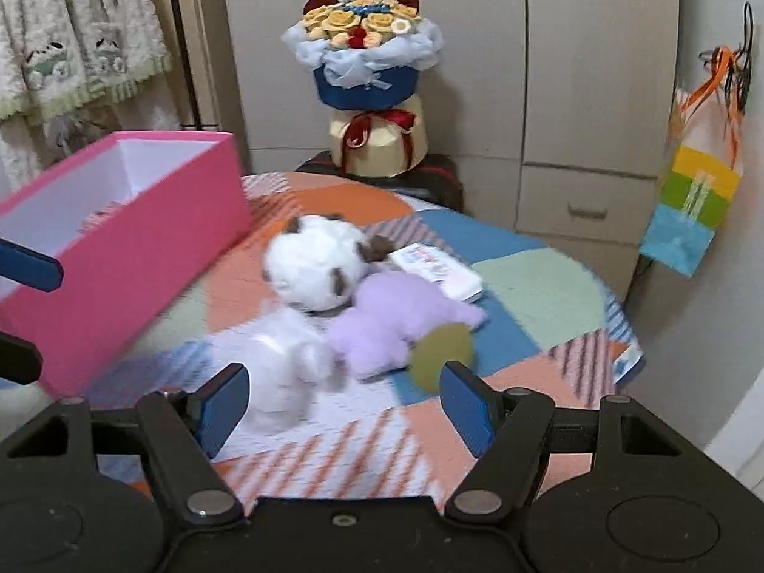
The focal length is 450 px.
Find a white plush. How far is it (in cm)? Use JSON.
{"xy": [319, 266], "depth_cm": 33.1}
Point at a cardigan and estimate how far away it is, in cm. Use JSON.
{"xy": [64, 17], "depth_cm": 84.5}
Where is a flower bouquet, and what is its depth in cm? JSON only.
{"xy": [363, 42], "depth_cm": 68.1}
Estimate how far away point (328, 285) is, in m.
0.332
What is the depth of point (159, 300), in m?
0.382
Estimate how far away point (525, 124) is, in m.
0.909
